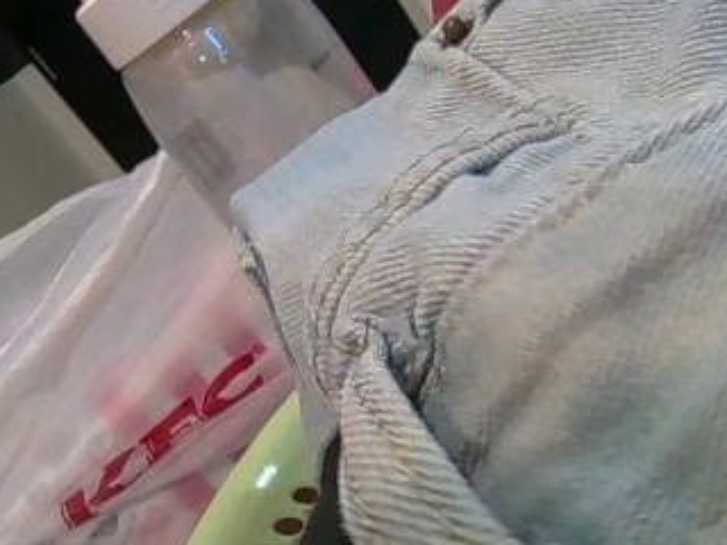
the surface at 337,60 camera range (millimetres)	306
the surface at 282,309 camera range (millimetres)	96
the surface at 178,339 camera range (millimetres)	379
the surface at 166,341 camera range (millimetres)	378
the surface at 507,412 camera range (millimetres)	63
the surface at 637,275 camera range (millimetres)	61
